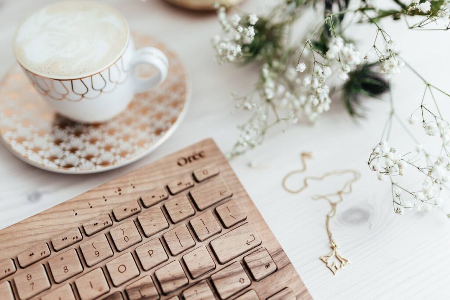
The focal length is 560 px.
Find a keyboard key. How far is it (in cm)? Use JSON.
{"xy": [235, 243], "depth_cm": 34.6}
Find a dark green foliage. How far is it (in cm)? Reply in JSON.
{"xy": [362, 88], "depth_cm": 41.7}
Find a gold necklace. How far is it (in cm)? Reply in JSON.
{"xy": [346, 189], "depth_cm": 38.9}
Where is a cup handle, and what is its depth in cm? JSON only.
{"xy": [152, 60], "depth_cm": 37.4}
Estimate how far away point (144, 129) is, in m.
0.409
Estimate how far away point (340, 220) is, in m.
0.378
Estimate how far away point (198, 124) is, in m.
0.421
